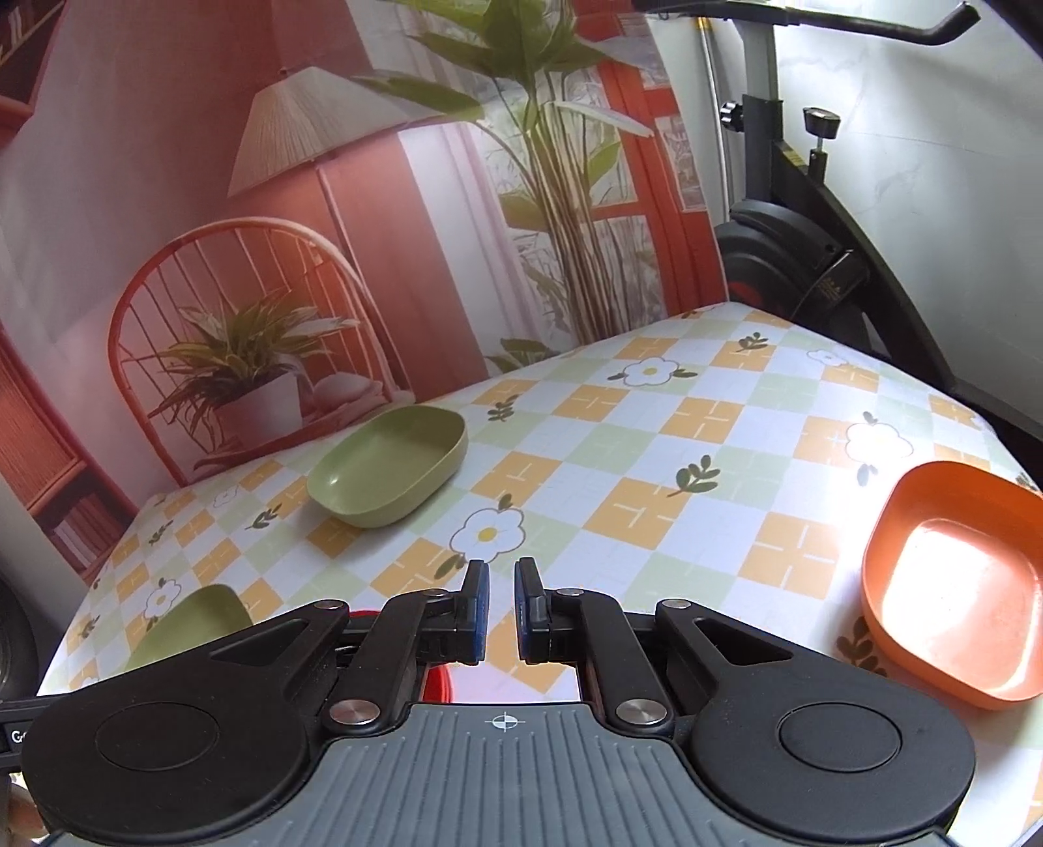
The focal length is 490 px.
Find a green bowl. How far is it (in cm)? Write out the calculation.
Location: (399, 457)
Edges: (334, 514), (452, 411)
Apparent size = √((452 − 334)² + (514 − 411)²) = 157 px
Physical size ≈ 14.3 cm
Distance from the camera = focal length × physical size ÷ apparent size = 490 × 14.3 ÷ 157 = 44.6 cm
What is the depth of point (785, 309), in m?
0.652
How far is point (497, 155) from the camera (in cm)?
53.9
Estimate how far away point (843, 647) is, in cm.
18.6
